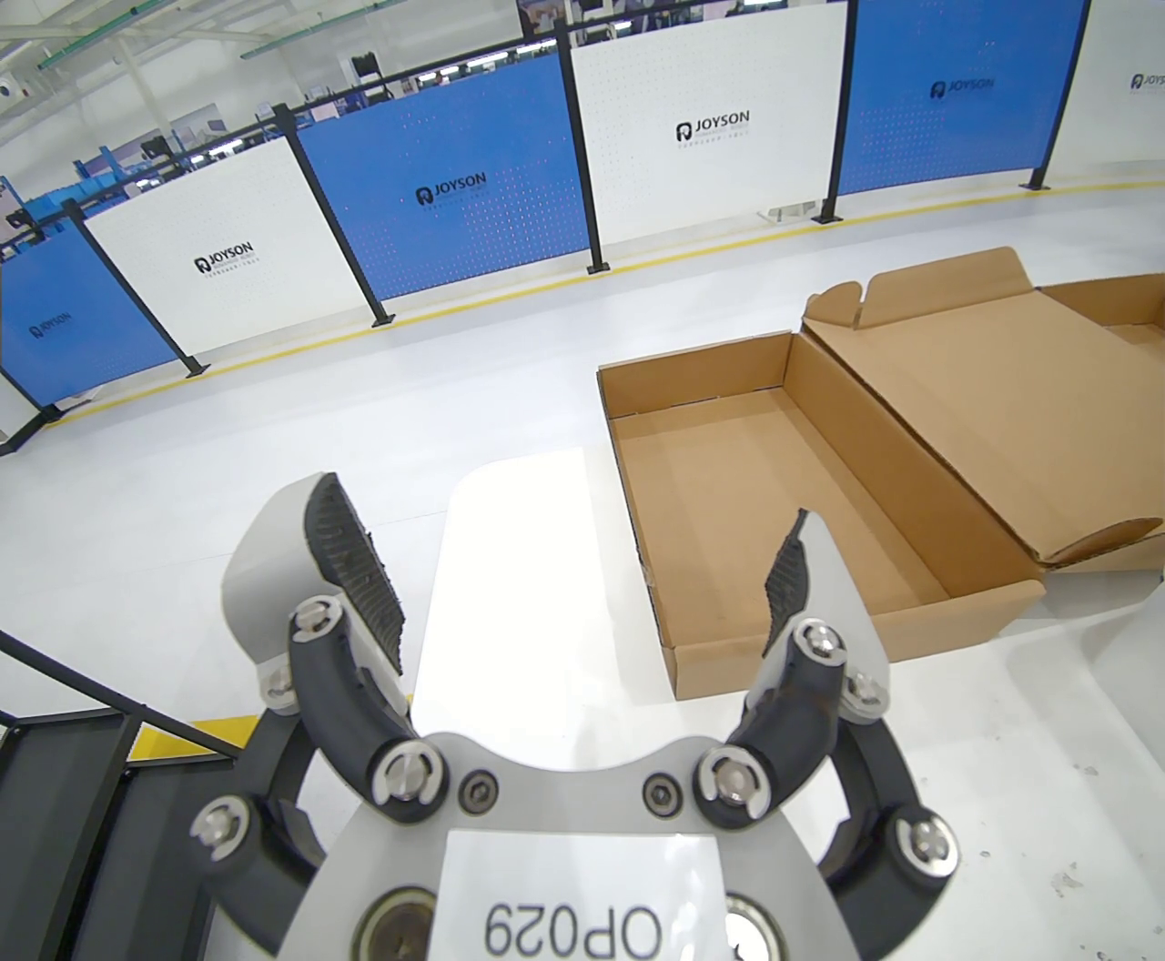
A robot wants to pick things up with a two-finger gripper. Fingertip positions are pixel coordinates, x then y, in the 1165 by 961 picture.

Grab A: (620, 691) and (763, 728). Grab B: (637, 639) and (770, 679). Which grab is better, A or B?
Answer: B

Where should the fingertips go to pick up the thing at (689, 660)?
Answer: [[634, 625], [674, 602]]

